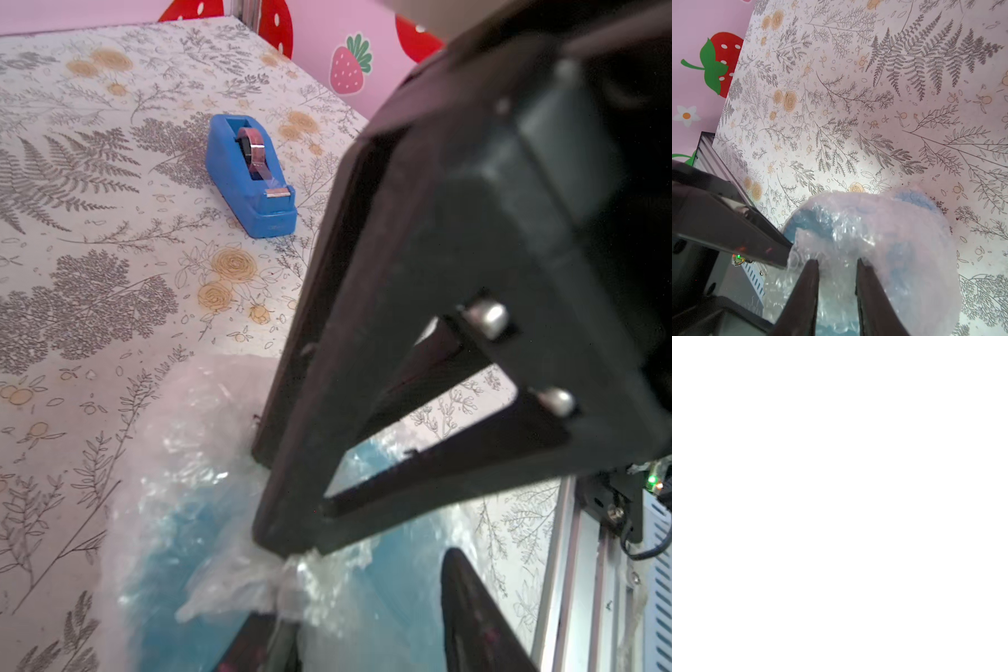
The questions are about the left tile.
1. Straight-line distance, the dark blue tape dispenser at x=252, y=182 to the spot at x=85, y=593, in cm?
30.9
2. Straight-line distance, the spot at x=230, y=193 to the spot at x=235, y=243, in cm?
4.9
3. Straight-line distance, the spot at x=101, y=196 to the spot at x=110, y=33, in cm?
28.2
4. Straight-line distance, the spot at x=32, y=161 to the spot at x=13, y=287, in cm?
13.1
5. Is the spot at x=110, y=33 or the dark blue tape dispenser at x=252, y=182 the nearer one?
dark blue tape dispenser at x=252, y=182
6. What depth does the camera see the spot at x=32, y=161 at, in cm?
36.3
